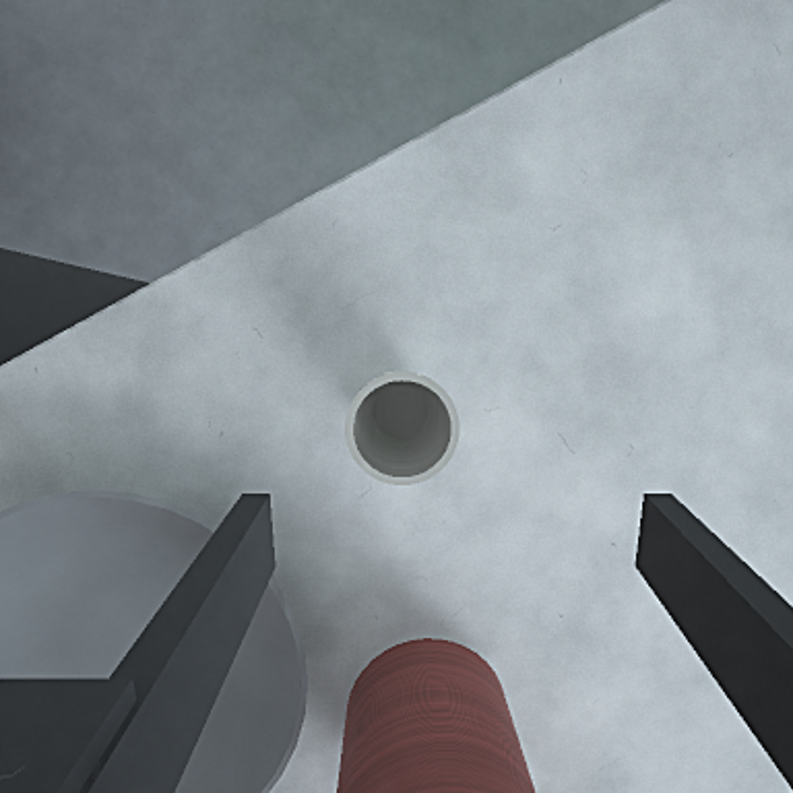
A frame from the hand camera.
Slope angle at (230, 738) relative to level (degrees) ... 33
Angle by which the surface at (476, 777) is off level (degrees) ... 90
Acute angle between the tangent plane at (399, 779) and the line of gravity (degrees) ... 0
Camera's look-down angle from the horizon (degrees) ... 84
